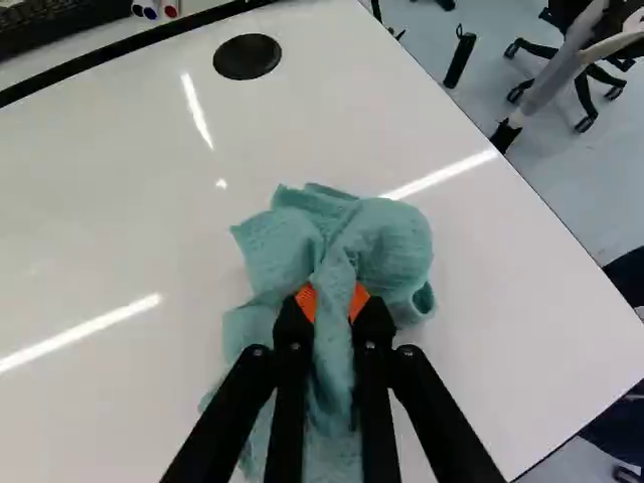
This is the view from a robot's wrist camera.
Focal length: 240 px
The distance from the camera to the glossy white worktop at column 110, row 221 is 23.6 cm.
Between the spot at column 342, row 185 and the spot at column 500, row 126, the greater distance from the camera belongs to the spot at column 500, row 126.
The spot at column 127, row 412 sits 18.0 cm from the camera.
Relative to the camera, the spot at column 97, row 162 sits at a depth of 26.1 cm.
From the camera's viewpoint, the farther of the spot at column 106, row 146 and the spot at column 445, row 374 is the spot at column 106, row 146.
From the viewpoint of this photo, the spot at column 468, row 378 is 18.5 cm away.
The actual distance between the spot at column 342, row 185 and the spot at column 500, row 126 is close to 137.4 cm.
